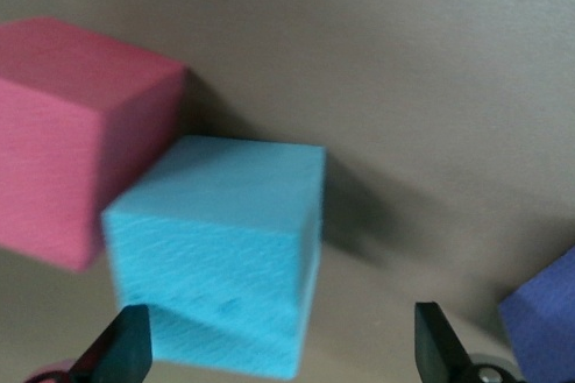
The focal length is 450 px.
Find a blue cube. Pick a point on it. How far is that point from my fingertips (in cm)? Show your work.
Where the fingertips would meet: at (283, 310), depth ≈ 16.4 cm
Blue cube: at (213, 238), depth ≈ 12.7 cm
Forward = object depth − fingertip depth = 12.7 − 16.4 = -3.7 cm
Right of the fingertips ≈ -1.7 cm
Down from the fingertips ≈ -3.4 cm
Total distance = √(forward² + right² + down²) = √((-3.7)² + (-1.7)² + (-3.4)²) = 5.3 cm
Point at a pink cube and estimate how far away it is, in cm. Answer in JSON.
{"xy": [56, 110], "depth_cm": 12.0}
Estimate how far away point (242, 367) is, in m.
0.146
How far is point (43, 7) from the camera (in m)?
0.171
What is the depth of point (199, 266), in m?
0.132
